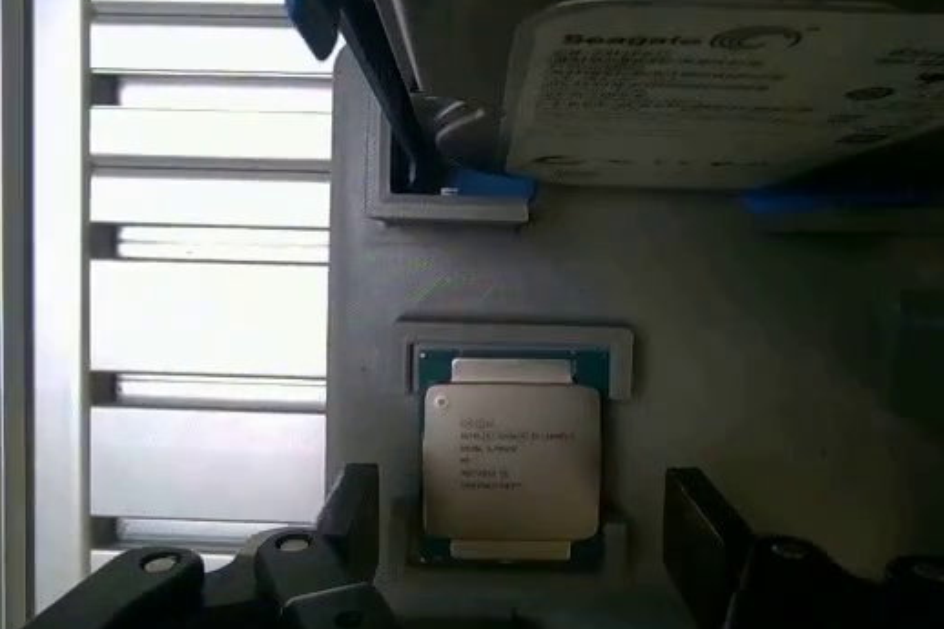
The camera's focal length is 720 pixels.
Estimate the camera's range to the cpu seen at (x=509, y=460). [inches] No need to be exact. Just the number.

7

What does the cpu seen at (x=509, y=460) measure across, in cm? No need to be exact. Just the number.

4

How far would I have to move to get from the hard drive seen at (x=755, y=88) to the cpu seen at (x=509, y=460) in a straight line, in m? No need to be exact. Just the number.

0.11

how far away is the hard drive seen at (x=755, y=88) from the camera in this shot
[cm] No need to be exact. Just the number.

8

